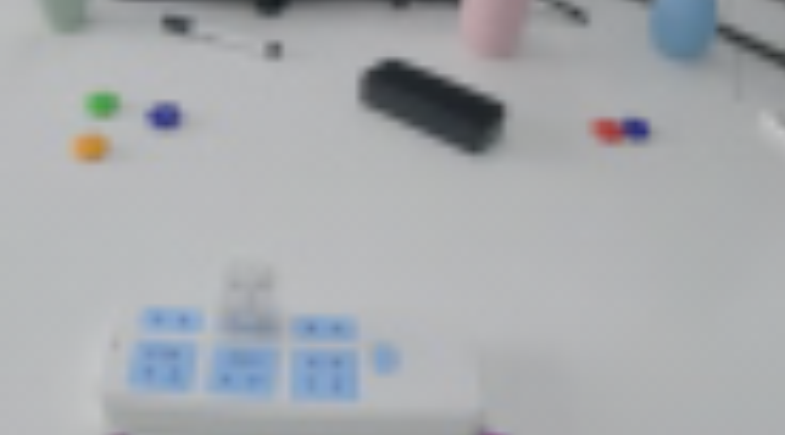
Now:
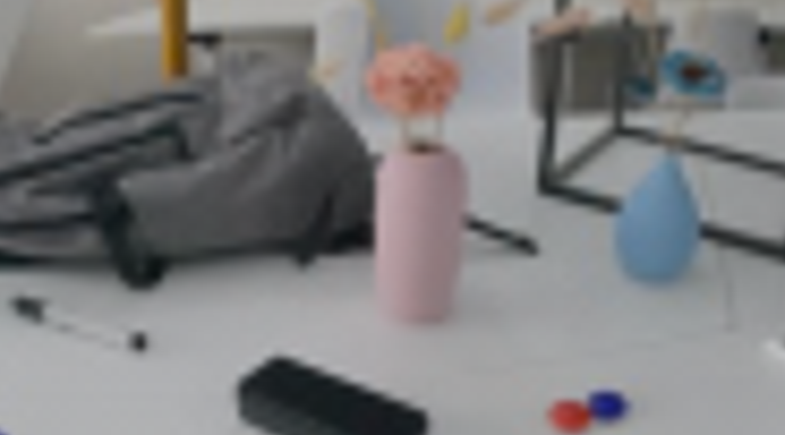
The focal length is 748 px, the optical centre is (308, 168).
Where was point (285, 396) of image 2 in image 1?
[401, 84]
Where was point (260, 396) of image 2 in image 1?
[381, 83]
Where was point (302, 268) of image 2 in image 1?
[398, 10]
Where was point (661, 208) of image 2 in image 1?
[688, 3]
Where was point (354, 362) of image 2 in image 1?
[444, 76]
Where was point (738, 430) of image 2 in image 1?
[732, 166]
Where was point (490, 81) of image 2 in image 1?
out of view
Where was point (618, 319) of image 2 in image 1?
[647, 78]
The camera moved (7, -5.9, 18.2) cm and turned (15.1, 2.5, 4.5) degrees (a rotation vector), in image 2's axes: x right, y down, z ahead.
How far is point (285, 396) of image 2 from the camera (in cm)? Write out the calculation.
Same point in image 1: (401, 84)
Lens distortion: too large to triangulate
Depth ≈ 49.5 cm
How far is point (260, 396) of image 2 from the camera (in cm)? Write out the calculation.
Same point in image 1: (381, 83)
Lens distortion: too large to triangulate
Depth ≈ 49.8 cm
